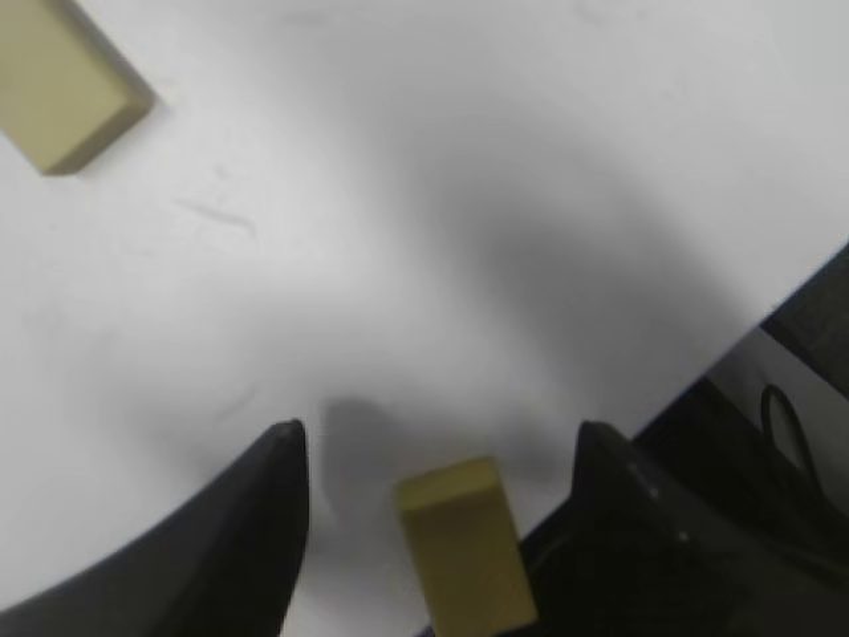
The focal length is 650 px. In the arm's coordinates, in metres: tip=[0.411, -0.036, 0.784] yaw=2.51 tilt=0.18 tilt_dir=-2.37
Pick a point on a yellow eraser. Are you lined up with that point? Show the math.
Yellow eraser: at (455, 511)
Going straight down, the gripper lands at: (432, 425)
Gap right in the image ~ 0.004 m
Gap up in the image ~ -0.014 m
Image right, in the arm's axes = (cos(yaw), sin(yaw)) = (cos(2.51), sin(2.51)) = (-0.807, 0.590)
Image up, in the arm's axes = (-sin(yaw), cos(yaw)) = (-0.590, -0.807)
Move = gap right * image right + gap up * image up = 0.004 * (-0.807, 0.590) + (-0.014) * (-0.590, -0.807) = (0.005, 0.014) m
New position = tip + move = (0.411, -0.036) + (0.005, 0.014) = (0.416, -0.022) m
Length of the move = sqrt(0.005**2 + 0.014**2) = 0.015 m
Lined up (within 0.02 m)? 0.015 < 0.02, so yes
